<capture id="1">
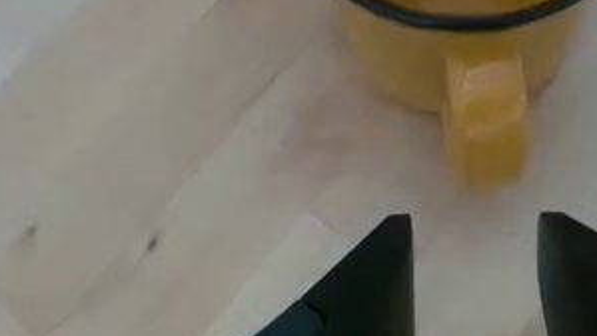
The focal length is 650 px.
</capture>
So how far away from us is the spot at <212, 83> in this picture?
29 cm.

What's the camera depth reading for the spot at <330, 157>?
27 cm.

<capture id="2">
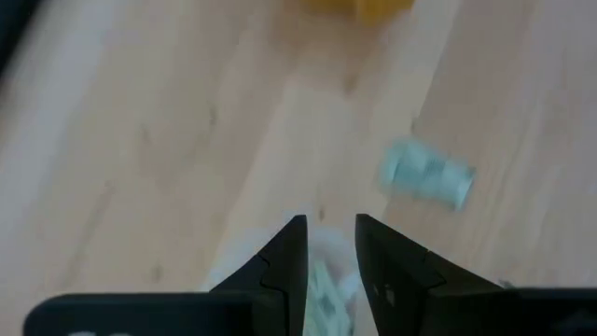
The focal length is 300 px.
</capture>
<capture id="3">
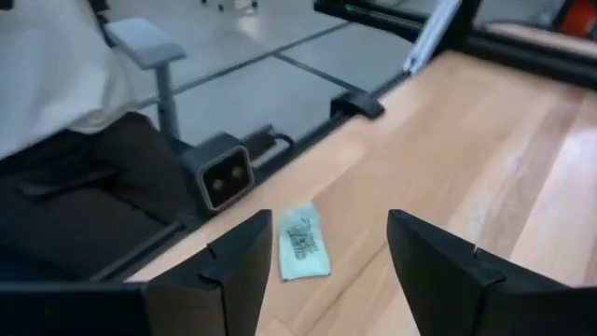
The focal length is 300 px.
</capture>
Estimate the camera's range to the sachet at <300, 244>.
21 cm.

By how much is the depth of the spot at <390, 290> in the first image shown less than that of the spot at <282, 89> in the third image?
189 cm.

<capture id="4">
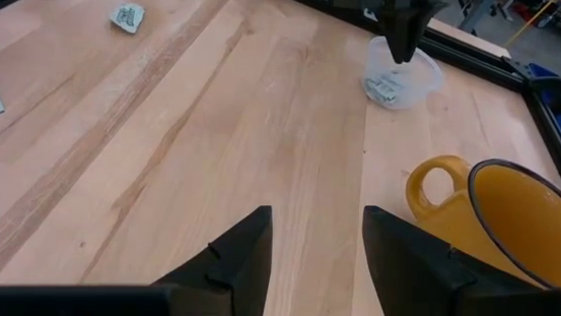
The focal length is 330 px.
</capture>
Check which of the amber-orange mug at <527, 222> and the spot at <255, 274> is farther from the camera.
The amber-orange mug at <527, 222>.

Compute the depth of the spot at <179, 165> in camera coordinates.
29 cm.

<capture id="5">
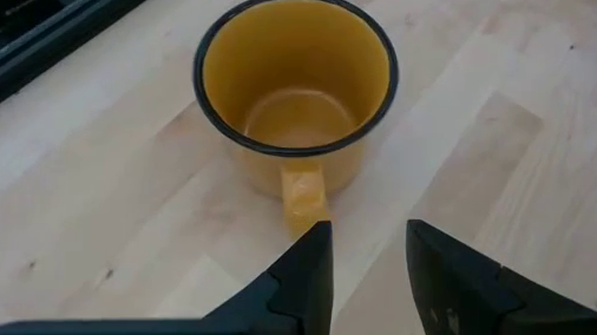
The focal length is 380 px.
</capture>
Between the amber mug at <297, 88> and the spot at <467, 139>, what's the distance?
14 cm.

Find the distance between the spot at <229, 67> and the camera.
24 cm.

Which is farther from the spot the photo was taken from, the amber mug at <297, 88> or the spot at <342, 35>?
The amber mug at <297, 88>.

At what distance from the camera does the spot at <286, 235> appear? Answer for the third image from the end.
22 cm.

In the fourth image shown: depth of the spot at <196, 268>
6 cm.

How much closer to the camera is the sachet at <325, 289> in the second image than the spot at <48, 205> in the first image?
9 cm.

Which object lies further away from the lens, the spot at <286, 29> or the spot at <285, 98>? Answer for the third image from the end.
The spot at <286, 29>.

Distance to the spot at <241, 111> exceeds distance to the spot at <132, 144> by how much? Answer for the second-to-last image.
7 cm.

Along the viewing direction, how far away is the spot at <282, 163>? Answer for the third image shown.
27 cm.

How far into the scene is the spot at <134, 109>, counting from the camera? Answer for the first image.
29 cm.

